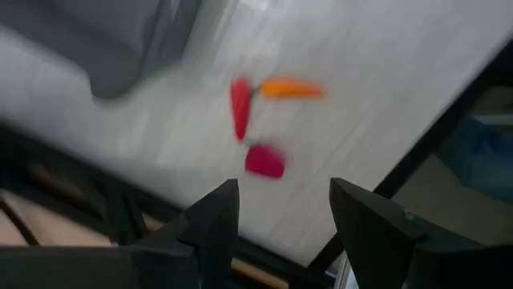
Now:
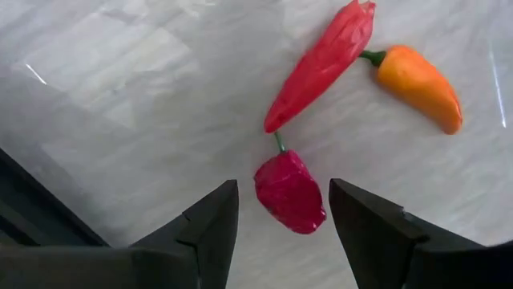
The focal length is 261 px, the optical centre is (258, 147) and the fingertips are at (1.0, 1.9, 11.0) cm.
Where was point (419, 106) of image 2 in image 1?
[293, 96]
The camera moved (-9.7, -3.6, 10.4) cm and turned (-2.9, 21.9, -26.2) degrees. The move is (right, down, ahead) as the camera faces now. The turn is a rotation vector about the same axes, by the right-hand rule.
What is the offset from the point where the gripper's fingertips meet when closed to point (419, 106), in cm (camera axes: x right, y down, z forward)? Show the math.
Match in image 1: (293, 96)
Lens distortion: small
Corrected for the turn = (293, 96) rotated by (2.9, -21.9, 26.2) degrees = (218, 80)
Parallax in x = 218 - 419 = -201 px
Pixels from centre = 218 - 258 = -40 px
Depth = (focal length × move right - pixels from centre × move ahead) / parallax = (261 × (-9.7) - (-40) × 10.4) / (-201) = (-2531.7 - (-416)) / (-201) = -2115.7 / (-201) = 10.5 cm
Right of the camera = (x - centre x) × depth / focal length = (419 - 258) × 10.5 / 261 = 6.5 cm
Down from the camera = (y - centre y) × depth / focal length = (106 - 147) × 10.5 / 261 = -1.6 cm
From the fingertips = (right, down, depth) - fingertips = (6.5, -1.6, 10.5) - (1.0, 1.9, 11.0) = (5.5, -3.5, -0.5) cm
If I closed now, would that point be between the fingertips? no
